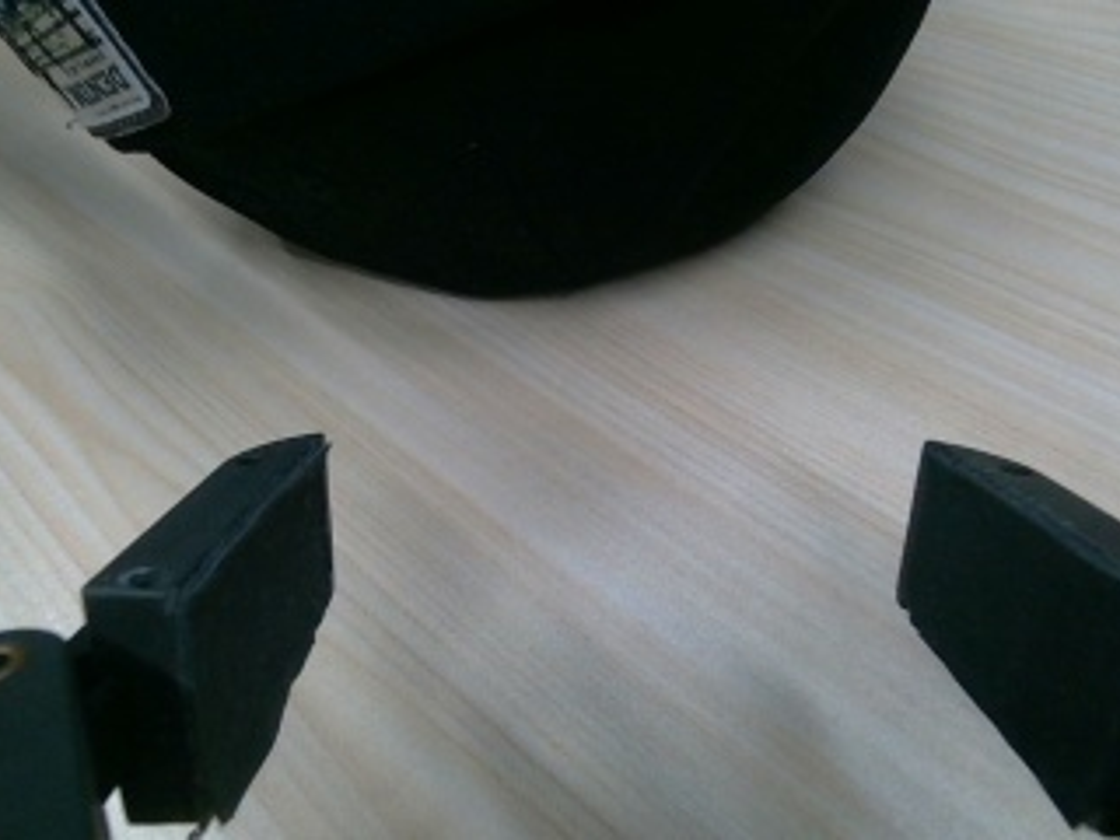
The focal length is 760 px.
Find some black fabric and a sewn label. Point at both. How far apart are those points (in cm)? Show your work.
Black fabric: pixel (495, 148), depth ~ 13.2 cm
Sewn label: pixel (61, 36), depth ~ 11.3 cm
Offset in the image plane ~ 6.5 cm
Depth offset = 13.2 - 11.3 = 1.9 cm
Straight-line distance = sqrt(offset in the image plane**2 + depth offset**2) = sqrt(6.5**2 + 1.9**2) = 6.8 cm
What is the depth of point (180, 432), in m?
0.156
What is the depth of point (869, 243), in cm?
18.0
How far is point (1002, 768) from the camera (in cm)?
11.5
